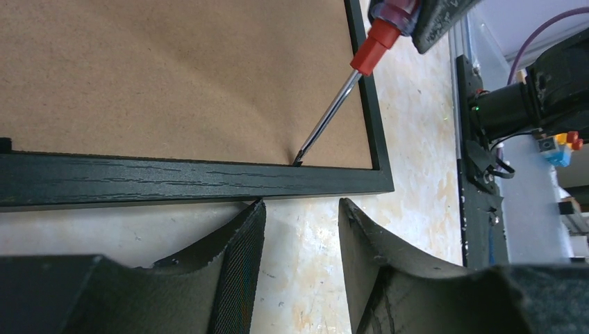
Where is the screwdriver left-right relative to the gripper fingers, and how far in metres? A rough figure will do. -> 0.04m right
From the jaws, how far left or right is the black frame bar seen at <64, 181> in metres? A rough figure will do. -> 0.07m left
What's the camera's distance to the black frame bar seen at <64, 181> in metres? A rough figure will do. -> Approximately 0.09m
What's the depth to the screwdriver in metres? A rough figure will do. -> Approximately 0.12m
